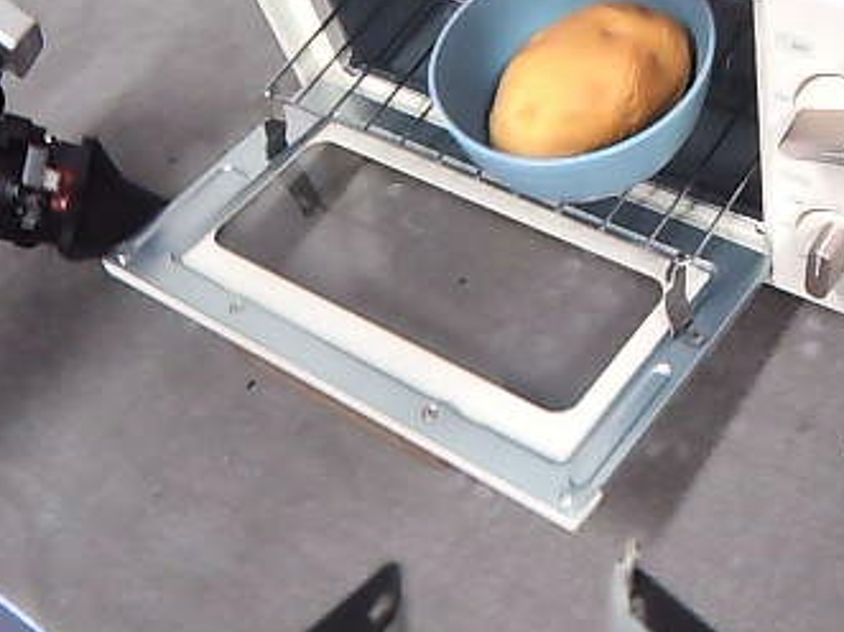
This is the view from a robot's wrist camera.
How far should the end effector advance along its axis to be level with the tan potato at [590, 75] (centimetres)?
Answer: 35.9
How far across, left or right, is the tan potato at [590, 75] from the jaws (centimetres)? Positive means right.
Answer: 3.3
